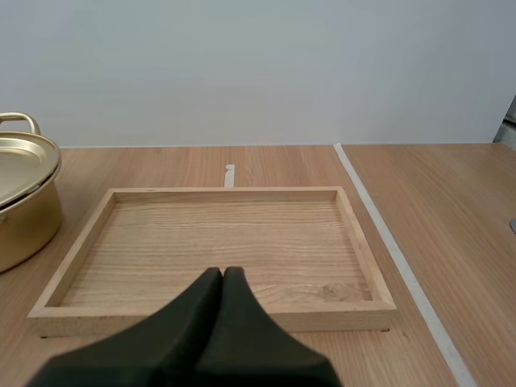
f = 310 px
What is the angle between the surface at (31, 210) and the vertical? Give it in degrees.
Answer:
17 deg
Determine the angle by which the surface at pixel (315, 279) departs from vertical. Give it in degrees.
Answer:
89 deg
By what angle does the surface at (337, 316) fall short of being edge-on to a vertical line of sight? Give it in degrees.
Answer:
5 deg
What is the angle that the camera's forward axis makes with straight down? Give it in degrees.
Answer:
55 deg
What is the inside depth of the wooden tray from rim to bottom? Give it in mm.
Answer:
16 millimetres
